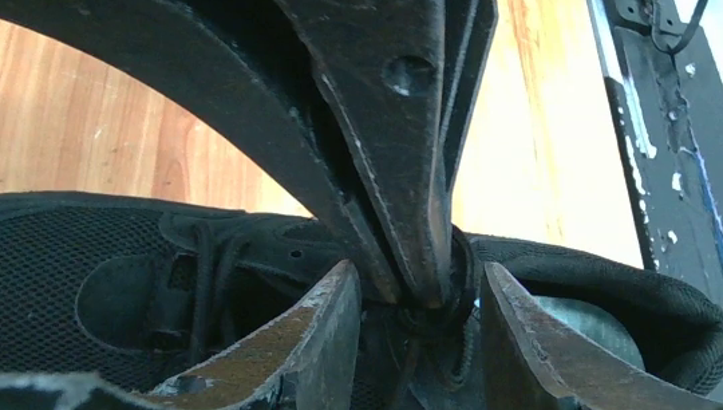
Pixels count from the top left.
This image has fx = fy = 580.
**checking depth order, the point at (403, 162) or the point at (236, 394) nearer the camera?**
The point at (236, 394).

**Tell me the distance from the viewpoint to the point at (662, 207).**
35.9 cm.

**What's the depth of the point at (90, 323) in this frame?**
16.5 cm.

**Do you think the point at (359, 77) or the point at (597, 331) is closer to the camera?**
The point at (359, 77).

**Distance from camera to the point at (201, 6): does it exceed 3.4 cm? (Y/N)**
Y.

